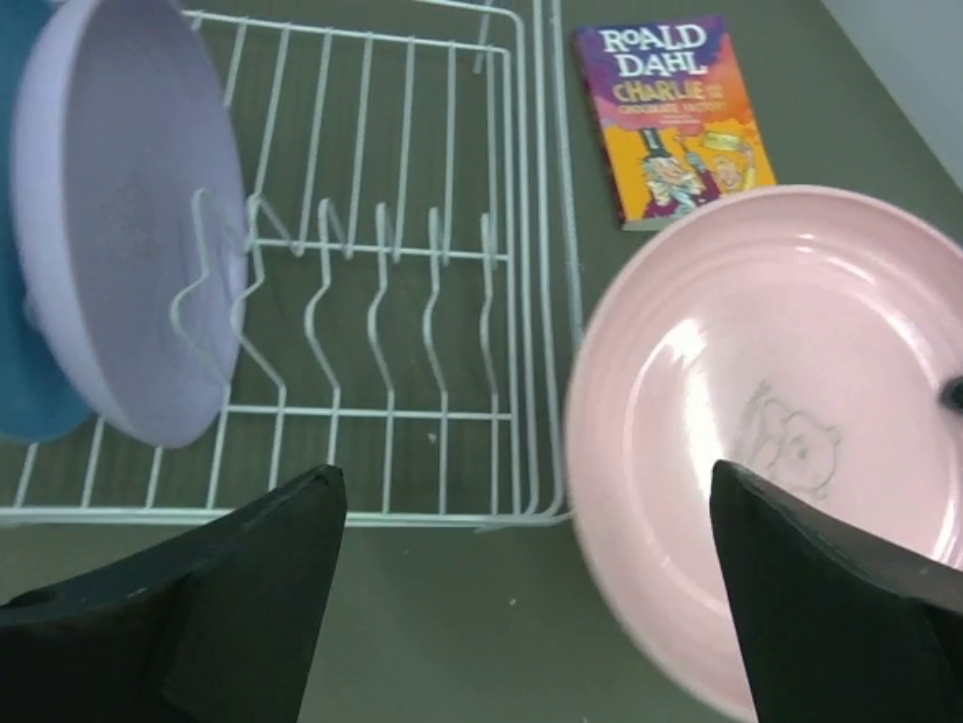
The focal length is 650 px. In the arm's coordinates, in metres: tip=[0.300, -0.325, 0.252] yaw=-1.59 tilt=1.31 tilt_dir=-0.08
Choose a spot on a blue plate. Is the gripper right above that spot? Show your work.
Blue plate: pixel (30, 402)
Going straight down, the gripper lands at: (441, 604)
Gap right in the image ≈ -0.195 m
Gap up in the image ≈ 0.072 m
Image right, in the arm's axes = (cos(yaw), sin(yaw)) = (cos(-1.59), sin(-1.59)) = (-0.019, -1.000)
Image up, in the arm's axes = (-sin(yaw), cos(yaw)) = (1.000, -0.019)
Move = gap right × image right + gap up × image up = -0.195 × (-0.019, -1.000) + 0.072 × (1.000, -0.019) = (0.076, 0.194) m
Goal = tip + move = (0.300, -0.325) + (0.076, 0.194) = (0.376, -0.131) m
Distance to move = √(0.076² + 0.194²) = 0.208 m
Lined up (within 0.02 m)? 0.208 ≥ 0.02, so no
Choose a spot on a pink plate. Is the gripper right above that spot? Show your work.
Pink plate: pixel (784, 333)
Going straight down, the gripper lands at: (441, 604)
Gap right in the image ≈ 0.118 m
Gap up in the image ≈ 0.087 m
Image right, in the arm's axes = (cos(yaw), sin(yaw)) = (cos(-1.59), sin(-1.59)) = (-0.019, -1.000)
Image up, in the arm's axes = (-sin(yaw), cos(yaw)) = (1.000, -0.019)
Move = gap right × image right + gap up × image up = 0.118 × (-0.019, -1.000) + 0.087 × (1.000, -0.019) = (0.085, -0.120) m
Goal = tip + move = (0.300, -0.325) + (0.085, -0.120) = (0.385, -0.445) m
Distance to move = √(0.085² + (-0.120)²) = 0.147 m
Lined up (within 0.02 m)? 0.147 ≥ 0.02, so no
